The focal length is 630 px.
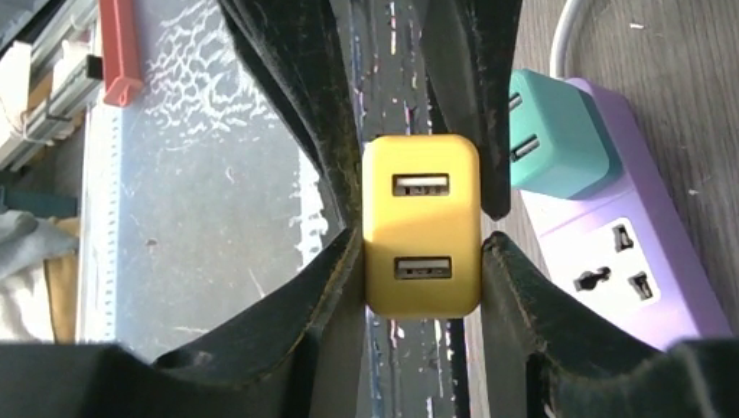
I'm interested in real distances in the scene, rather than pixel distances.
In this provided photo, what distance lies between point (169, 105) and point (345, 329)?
573 millimetres

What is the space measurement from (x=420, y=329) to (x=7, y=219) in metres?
0.937

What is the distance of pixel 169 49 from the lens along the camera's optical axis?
2.091ft

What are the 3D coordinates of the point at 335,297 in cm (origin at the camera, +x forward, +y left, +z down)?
(10.3, 0.5, 1.4)

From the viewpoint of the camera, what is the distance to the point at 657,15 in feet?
0.830

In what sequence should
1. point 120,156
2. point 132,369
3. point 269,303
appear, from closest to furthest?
point 132,369
point 269,303
point 120,156

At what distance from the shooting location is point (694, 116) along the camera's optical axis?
23.8 centimetres

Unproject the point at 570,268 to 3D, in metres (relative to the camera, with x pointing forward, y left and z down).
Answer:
(0.245, -0.081, 0.024)

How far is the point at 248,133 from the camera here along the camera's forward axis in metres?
0.503

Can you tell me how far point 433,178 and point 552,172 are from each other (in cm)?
8.9

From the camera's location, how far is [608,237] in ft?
0.764

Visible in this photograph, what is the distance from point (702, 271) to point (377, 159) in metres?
0.163

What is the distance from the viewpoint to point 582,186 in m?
0.224

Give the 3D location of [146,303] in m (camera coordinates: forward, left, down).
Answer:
(0.629, 0.211, 0.089)

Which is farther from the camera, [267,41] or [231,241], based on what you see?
[231,241]

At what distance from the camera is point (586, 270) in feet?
0.786

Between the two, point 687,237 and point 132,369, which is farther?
point 687,237

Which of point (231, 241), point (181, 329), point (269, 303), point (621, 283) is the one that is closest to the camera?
point (269, 303)

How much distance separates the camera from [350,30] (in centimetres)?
41.4

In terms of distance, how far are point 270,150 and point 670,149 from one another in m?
0.306

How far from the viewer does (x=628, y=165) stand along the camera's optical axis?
231mm

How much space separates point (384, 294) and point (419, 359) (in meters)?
0.224
